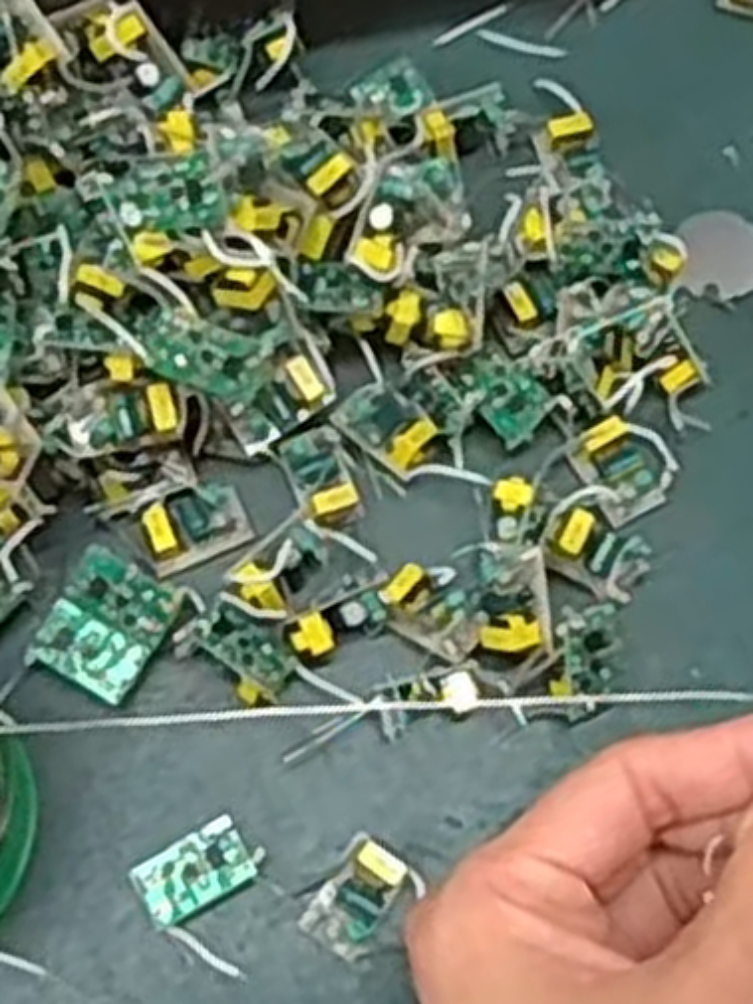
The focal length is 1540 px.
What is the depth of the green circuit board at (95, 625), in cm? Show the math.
Edge pixels: (138, 564), (71, 683)
True span ≈ 3.1 cm
Span in the image = √((138 - 71)² + (683 - 564)²) = 137 px
Distance from the camera = focal length × true span / span in the image = 1540 × 3.1 / 137 = 34.8 cm
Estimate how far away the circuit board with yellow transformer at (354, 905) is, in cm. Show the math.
Edge pixels: (397, 855), (322, 946)
True span ≈ 2.5 cm
Span in the image = √((397 - 322)² + (946 - 855)²) = 118 px
Distance from the camera = focal length × true span / span in the image = 1540 × 2.5 / 118 = 32.6 cm
